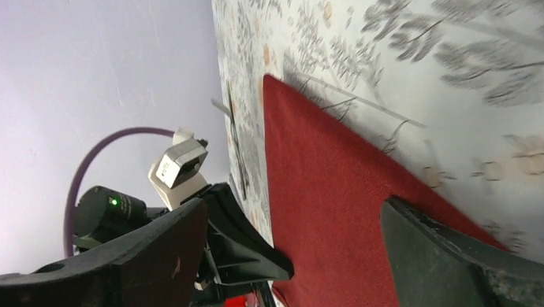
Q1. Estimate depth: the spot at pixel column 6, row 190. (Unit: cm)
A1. 77.0

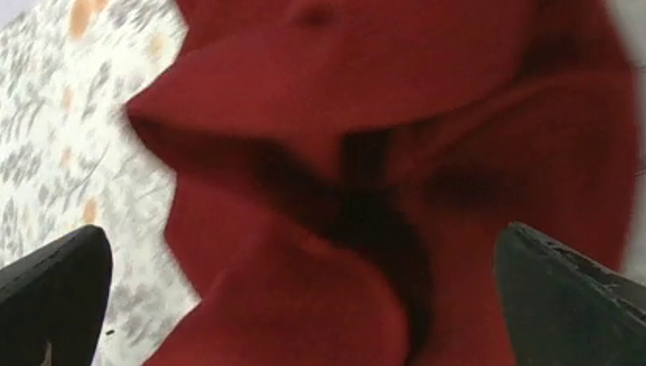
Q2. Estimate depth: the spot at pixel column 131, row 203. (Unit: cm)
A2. 42.6

